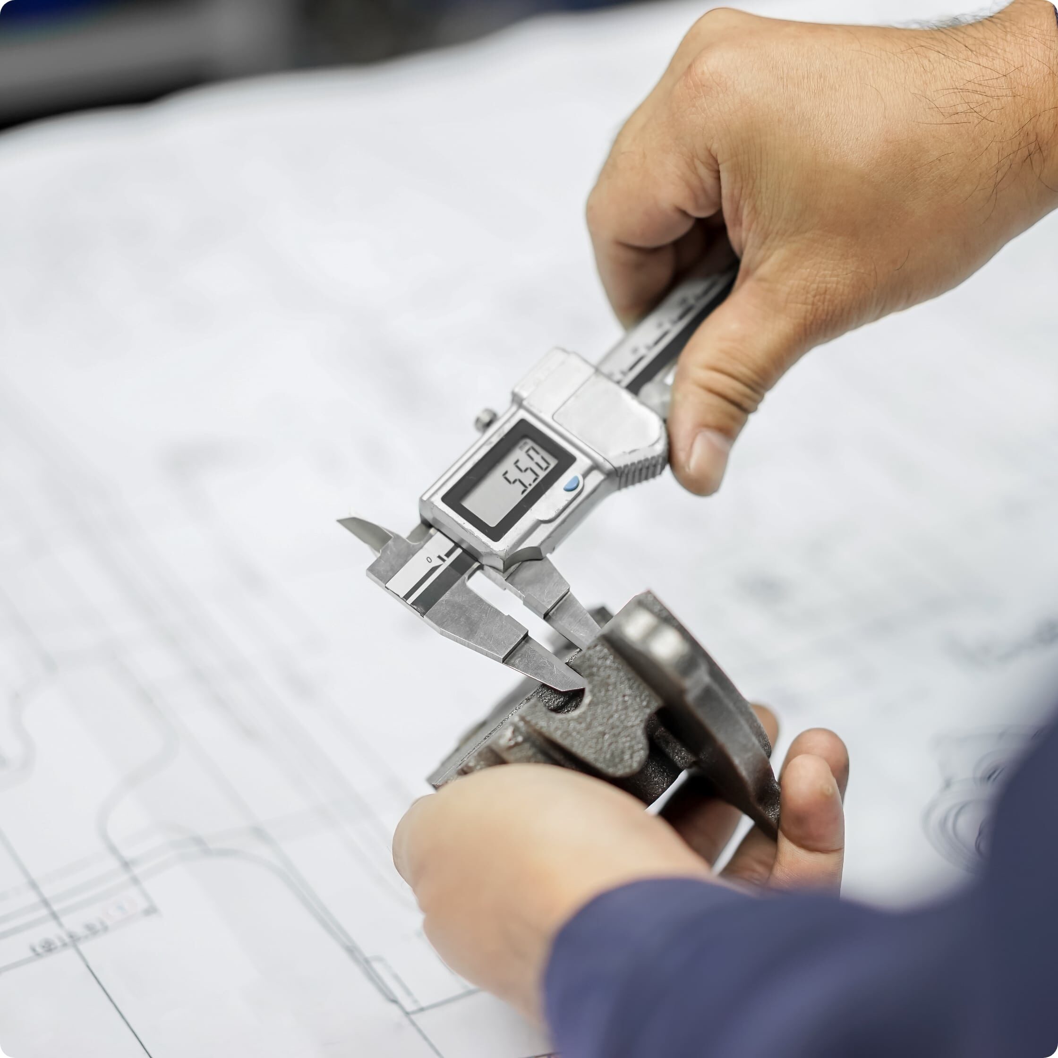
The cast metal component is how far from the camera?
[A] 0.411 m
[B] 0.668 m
[A]
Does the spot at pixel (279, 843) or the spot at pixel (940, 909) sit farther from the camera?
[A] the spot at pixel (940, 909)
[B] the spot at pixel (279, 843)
[B]
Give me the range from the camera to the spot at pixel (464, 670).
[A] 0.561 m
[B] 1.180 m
[A]
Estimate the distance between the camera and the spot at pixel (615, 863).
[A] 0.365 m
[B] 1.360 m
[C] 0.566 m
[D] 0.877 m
[A]
